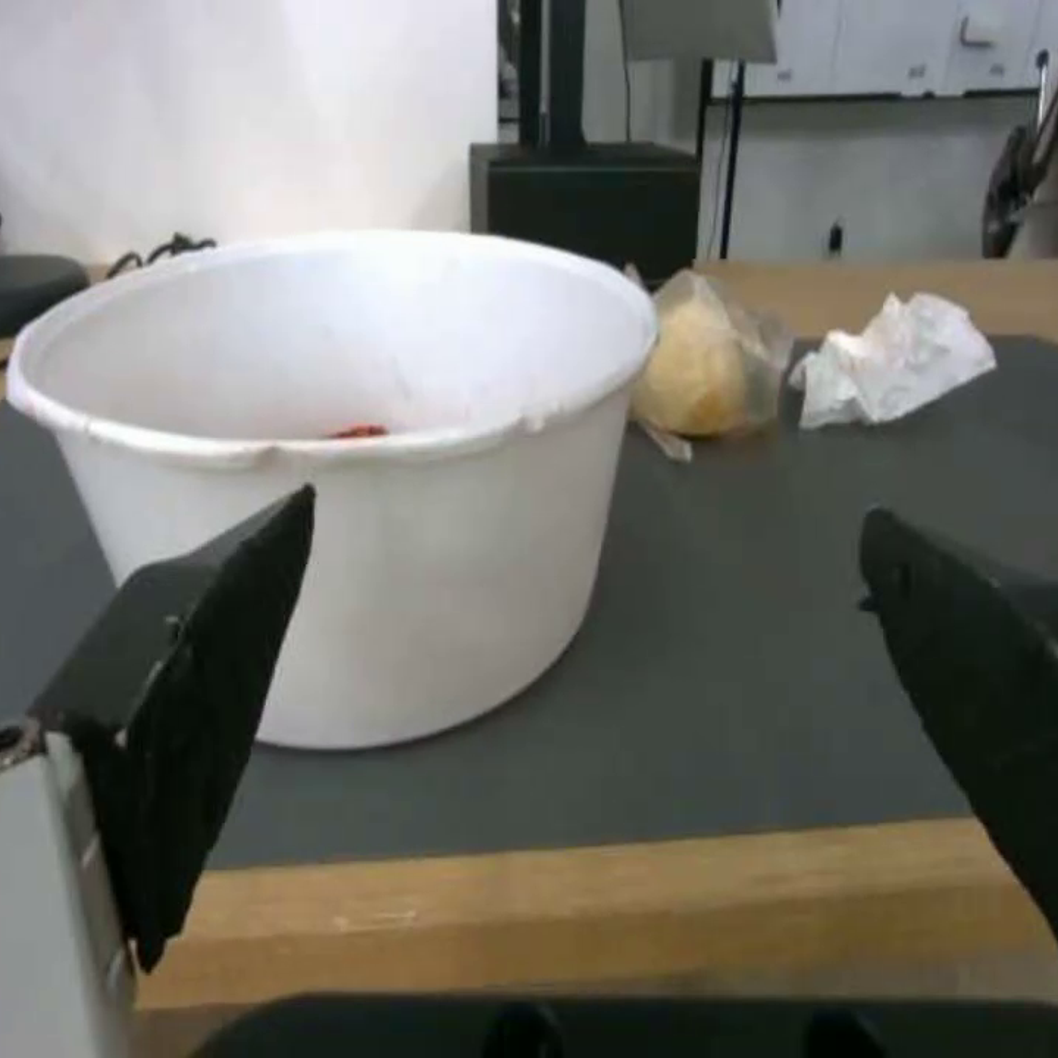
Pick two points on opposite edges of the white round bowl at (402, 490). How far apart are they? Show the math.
True span: about 17.0 cm
Endpoints: (77, 490), (613, 490)
Apparent span = 613 - 77 = 536 px
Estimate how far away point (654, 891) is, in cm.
20.4
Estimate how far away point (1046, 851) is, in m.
0.086
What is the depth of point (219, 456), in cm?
17.8
